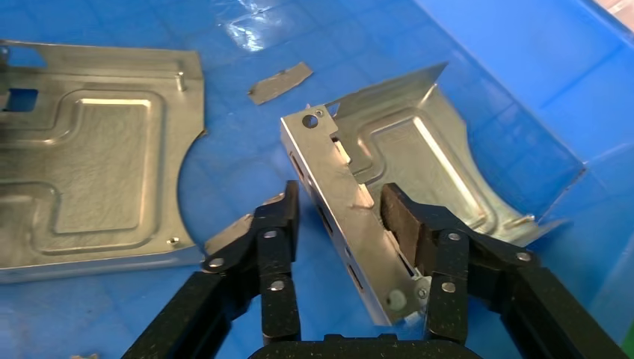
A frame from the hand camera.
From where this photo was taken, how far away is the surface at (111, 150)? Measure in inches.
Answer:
Approximately 6.5 in.
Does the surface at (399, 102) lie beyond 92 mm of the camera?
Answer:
Yes.
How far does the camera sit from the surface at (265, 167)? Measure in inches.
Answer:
Approximately 7.3 in.
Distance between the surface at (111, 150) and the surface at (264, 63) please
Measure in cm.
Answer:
Approximately 10.9 cm.
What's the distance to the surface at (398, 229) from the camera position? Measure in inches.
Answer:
Approximately 5.8 in.
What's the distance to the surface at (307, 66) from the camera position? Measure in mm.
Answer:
Approximately 226 mm.
